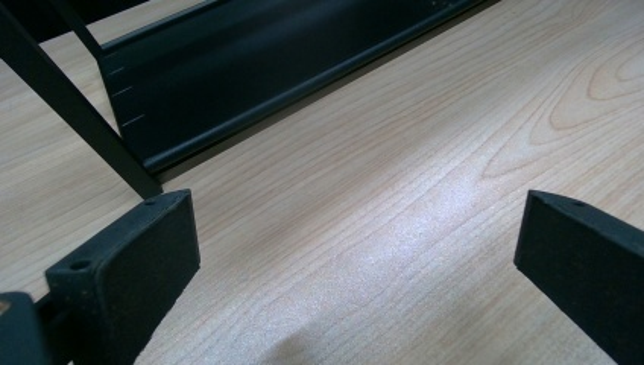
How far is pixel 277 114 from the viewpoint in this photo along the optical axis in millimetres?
269

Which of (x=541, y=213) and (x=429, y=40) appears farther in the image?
(x=429, y=40)

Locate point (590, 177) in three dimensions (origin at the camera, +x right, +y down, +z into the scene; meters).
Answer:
(0.162, -0.004, 0.198)

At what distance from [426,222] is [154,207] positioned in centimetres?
15.3

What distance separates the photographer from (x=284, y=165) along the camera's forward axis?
241mm

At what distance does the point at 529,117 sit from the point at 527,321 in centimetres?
14.7

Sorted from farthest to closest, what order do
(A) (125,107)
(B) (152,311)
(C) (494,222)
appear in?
(A) (125,107)
(C) (494,222)
(B) (152,311)

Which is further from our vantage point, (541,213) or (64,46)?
(64,46)

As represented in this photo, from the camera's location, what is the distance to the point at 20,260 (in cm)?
21.2

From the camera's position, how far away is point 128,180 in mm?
211

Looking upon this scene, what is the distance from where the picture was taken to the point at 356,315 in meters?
0.168

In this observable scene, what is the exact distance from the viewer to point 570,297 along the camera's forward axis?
81 millimetres

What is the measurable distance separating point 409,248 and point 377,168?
0.207ft

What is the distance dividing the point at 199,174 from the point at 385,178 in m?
0.137

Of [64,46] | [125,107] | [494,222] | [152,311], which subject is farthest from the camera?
[64,46]

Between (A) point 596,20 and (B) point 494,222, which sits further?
(A) point 596,20

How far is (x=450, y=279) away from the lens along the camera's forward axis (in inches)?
6.78

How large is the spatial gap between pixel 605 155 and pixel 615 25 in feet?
0.552

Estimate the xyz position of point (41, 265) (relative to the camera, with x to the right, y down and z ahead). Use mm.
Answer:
(-178, 52, 208)

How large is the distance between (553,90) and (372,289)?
209 mm

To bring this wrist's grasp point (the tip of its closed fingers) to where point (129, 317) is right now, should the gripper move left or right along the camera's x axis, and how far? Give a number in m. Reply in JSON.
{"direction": "left", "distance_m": 0.051}

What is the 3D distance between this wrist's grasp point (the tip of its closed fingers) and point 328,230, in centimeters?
9.0

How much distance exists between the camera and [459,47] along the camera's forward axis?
30.3 centimetres

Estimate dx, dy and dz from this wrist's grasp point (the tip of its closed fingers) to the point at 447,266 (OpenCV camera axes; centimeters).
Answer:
(5.8, 3.7, 6.3)

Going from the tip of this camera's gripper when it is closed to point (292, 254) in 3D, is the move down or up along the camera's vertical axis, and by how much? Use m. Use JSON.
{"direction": "down", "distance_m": 0.035}

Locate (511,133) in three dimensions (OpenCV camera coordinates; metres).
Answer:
(0.131, -0.035, 0.228)

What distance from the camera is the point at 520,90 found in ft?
0.833
